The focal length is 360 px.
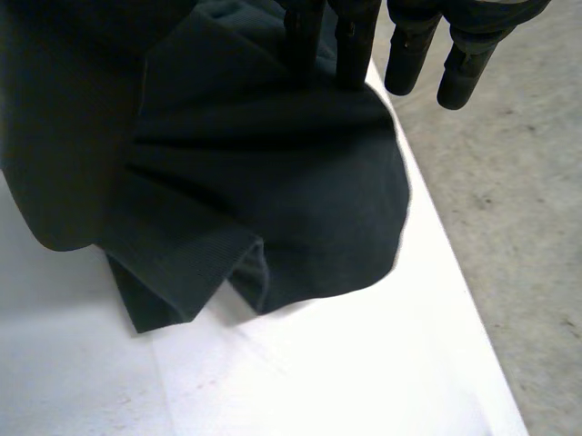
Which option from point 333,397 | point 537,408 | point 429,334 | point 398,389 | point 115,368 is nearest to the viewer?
point 115,368

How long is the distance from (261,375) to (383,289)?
0.558 feet

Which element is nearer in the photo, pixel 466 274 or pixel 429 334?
pixel 429 334

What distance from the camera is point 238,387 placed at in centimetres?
17.1

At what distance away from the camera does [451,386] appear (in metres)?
0.354

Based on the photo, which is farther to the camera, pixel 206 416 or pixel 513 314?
pixel 513 314

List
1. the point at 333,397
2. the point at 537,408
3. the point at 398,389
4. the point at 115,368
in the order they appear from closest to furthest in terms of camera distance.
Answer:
the point at 115,368
the point at 333,397
the point at 398,389
the point at 537,408

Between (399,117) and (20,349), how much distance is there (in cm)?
63.0

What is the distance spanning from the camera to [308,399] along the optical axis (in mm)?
202

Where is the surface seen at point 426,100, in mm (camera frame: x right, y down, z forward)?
(234, -195, 605)

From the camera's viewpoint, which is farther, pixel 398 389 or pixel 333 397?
pixel 398 389

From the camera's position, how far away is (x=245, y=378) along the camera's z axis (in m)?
0.175

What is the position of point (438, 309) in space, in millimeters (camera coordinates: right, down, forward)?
(174, 109, 410)

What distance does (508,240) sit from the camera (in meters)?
0.524

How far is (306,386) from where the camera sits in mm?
204

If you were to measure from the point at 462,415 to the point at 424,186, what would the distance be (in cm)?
33.0

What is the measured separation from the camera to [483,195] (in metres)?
0.546

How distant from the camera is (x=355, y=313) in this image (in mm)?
270

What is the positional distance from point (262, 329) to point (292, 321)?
0.085 feet

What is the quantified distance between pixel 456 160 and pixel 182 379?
548mm

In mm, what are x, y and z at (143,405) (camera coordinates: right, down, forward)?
(-55, 73, 136)

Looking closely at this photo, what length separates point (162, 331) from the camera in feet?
0.502

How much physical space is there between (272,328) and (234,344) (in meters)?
0.029
